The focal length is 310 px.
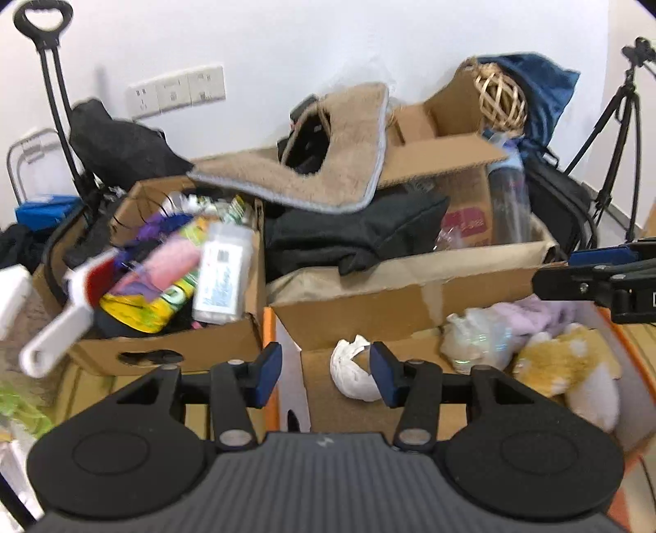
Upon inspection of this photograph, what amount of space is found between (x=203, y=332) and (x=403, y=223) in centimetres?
22.3

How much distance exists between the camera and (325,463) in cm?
5.0

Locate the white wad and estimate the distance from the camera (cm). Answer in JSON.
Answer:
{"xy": [354, 369], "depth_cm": 24.3}

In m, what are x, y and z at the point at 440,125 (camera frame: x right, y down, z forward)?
(0.246, -0.319, 0.574)

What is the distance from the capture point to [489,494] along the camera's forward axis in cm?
3.8

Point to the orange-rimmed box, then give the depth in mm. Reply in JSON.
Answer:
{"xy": [269, 328], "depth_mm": 220}

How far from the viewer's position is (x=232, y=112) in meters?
0.646

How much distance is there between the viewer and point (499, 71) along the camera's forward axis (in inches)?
20.83

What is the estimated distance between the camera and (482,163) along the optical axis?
0.338 meters

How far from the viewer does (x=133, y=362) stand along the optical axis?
24.4 centimetres

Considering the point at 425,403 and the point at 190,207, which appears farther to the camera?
the point at 190,207

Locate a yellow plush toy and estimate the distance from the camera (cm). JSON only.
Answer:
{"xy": [565, 364], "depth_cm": 19.9}

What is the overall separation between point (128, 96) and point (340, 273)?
2.335ft

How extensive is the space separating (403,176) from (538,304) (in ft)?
0.708

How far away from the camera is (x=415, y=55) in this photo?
1.990ft

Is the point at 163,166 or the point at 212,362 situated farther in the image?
the point at 163,166

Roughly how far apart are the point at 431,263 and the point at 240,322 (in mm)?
234

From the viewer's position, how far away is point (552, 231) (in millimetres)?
394

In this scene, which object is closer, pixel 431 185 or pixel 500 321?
pixel 500 321

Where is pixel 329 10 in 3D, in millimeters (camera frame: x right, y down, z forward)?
(6, -609, 513)
